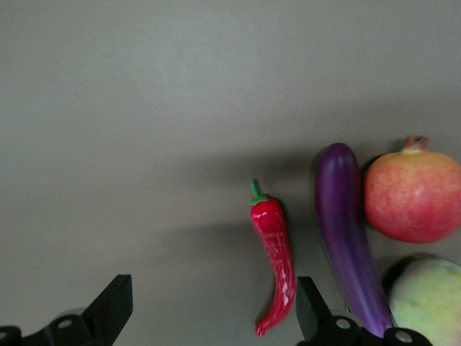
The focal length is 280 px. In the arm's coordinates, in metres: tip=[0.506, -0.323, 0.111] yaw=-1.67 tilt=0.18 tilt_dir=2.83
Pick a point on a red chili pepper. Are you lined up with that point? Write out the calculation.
Red chili pepper: pixel (268, 219)
Going straight down, the gripper lands at: (226, 207)
Offset right in the image ≈ 0.040 m
Offset up in the image ≈ -0.003 m
Image right, in the arm's axes = (cos(yaw), sin(yaw)) = (cos(-1.67), sin(-1.67)) = (-0.099, -0.995)
Image up, in the arm's axes = (-sin(yaw), cos(yaw)) = (0.995, -0.099)
Move = offset right · image right + offset up · image up = 0.040 · (-0.099, -0.995) + (-0.003) · (0.995, -0.099) = (-0.007, -0.040) m
New position = tip + move = (0.506, -0.323) + (-0.007, -0.040) = (0.499, -0.363) m
Distance to move = √((-0.007)² + (-0.040)²) = 0.041 m
Lined up (within 0.02 m)? 0.041 ≥ 0.02, so no
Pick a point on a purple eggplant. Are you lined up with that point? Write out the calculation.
Purple eggplant: pixel (338, 191)
Going straight down, the gripper lands at: (226, 207)
Offset right in the image ≈ 0.099 m
Offset up in the image ≈ 0.026 m
Image right, in the arm's axes = (cos(yaw), sin(yaw)) = (cos(-1.67), sin(-1.67)) = (-0.099, -0.995)
Image up, in the arm's axes = (-sin(yaw), cos(yaw)) = (0.995, -0.099)
Move = offset right · image right + offset up · image up = 0.099 · (-0.099, -0.995) + 0.026 · (0.995, -0.099) = (0.016, -0.101) m
New position = tip + move = (0.506, -0.323) + (0.016, -0.101) = (0.522, -0.424) m
Distance to move = √(0.016² + (-0.101)²) = 0.102 m
Lined up (within 0.02 m)? 0.102 ≥ 0.02, so no
